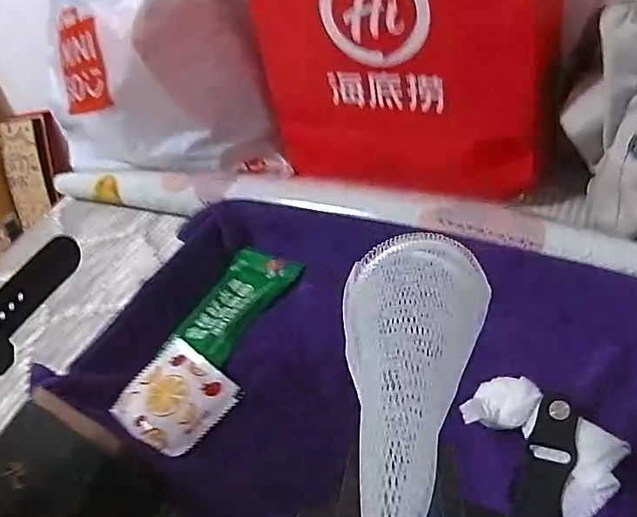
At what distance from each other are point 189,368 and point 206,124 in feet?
0.786

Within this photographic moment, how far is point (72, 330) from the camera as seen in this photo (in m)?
0.401

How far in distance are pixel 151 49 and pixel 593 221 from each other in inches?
14.81

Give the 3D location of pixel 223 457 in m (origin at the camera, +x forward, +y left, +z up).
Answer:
(0.276, 0.054, -0.106)

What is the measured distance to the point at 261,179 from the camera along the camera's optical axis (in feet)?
1.420

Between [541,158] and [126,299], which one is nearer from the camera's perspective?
[541,158]

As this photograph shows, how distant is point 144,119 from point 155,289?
18.0 cm

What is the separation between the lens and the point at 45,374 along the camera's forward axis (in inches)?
12.95

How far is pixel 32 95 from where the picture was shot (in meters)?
0.813

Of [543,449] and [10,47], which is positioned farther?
[10,47]

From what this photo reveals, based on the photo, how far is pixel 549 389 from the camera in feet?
0.864

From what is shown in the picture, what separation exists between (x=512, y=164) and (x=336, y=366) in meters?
0.202

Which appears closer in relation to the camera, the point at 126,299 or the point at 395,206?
the point at 395,206

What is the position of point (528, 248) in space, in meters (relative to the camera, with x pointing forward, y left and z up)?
(0.314, -0.129, 0.008)

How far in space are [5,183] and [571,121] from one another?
976 millimetres

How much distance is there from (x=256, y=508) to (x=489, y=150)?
0.961 feet

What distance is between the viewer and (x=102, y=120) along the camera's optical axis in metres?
0.468

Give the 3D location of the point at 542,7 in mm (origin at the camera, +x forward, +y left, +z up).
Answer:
(311, -141, 173)

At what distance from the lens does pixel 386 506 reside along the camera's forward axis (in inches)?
3.50

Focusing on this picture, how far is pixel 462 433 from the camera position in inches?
10.13

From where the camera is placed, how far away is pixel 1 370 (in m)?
0.212

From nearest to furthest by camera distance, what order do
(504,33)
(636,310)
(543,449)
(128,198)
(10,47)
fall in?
(543,449), (636,310), (504,33), (128,198), (10,47)

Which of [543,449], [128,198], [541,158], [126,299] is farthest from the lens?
[128,198]
